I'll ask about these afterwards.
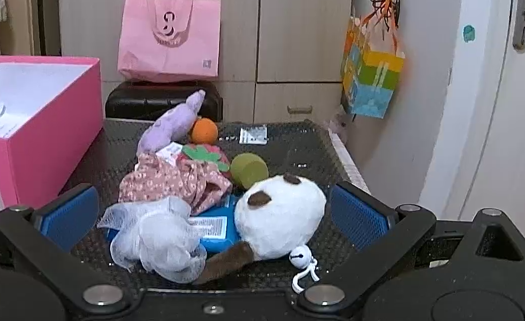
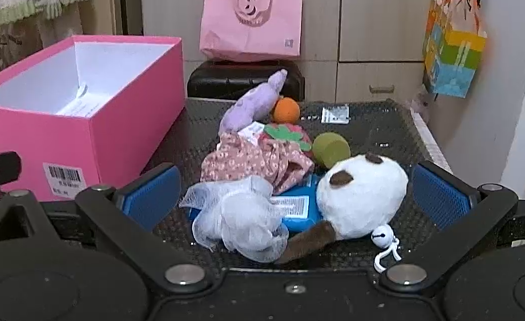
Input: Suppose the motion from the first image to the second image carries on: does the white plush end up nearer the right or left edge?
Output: right
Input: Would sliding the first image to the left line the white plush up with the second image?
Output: no
